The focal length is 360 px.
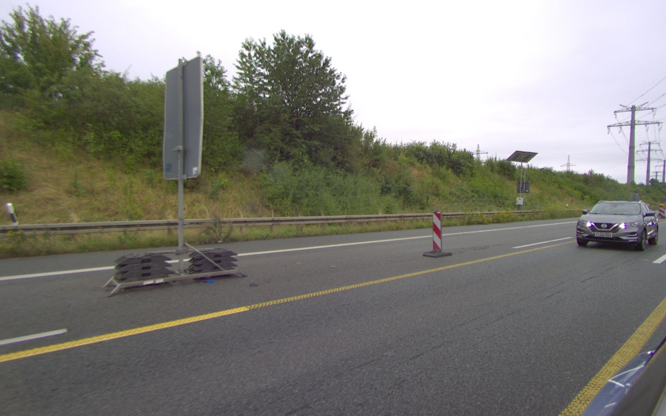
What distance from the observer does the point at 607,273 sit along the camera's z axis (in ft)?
25.1

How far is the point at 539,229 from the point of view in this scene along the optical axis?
1895 centimetres

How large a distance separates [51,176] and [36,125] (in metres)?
3.91

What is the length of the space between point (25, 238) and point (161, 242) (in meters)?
3.27

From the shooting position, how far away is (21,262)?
8.24 metres

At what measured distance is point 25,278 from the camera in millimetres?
6498

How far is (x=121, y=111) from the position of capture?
16975mm

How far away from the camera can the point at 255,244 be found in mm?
11728

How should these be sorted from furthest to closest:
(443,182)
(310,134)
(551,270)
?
(443,182)
(310,134)
(551,270)

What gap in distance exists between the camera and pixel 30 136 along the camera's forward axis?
1569 centimetres

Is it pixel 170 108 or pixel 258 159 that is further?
pixel 258 159

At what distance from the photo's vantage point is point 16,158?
576 inches

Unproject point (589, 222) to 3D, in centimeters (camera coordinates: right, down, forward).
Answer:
(864, 47, 1237)

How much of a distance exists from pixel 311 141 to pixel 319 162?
1759 millimetres

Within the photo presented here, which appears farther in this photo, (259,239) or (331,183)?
(331,183)

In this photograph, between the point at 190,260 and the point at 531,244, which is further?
the point at 531,244

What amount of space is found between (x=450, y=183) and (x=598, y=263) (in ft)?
91.9

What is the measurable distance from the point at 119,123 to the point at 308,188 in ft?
33.6

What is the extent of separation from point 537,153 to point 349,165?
20984 millimetres

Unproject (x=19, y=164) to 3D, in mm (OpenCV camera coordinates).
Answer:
(-11800, -1578, 13491)

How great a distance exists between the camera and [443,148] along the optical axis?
38485 mm

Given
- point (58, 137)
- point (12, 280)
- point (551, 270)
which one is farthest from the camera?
point (58, 137)

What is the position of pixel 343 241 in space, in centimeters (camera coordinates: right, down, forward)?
(36, 113, 1276)
